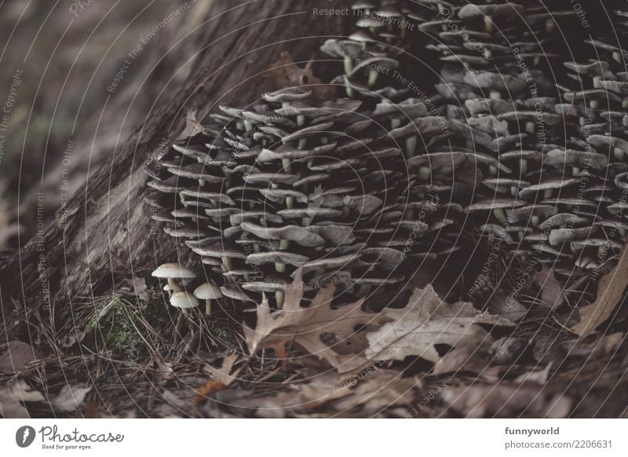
How far away does the mushroom cluster @ <304, 194> sit from the point where this was shot? Measure in centimeters. 61.0 cm
Is the oak leaf @ <429, 327> in excess of 84 cm from the lens? (yes/no) no
What's the distance from my viewpoint to the mushroom cap @ <495, 204>? Measure in centimeters. 64.1 cm
distance from the small white mushroom @ <173, 274> to the mushroom cap @ <495, 204>? Measure in centimeters. 23.3 cm
How far does the small white mushroom @ <173, 274> lie from the point of view of this shot? Measure in centimeters. 63.2 cm
Tell me the distance between the camera and the point at <268, 341>. Measure in centimeters. 63.9 cm
Could you check if the point at <60, 255> is closer to the camera than 140 cm? (yes/no) yes
Camera-to-point at <547, 126> range? Measure in centimeters. 63.9 cm
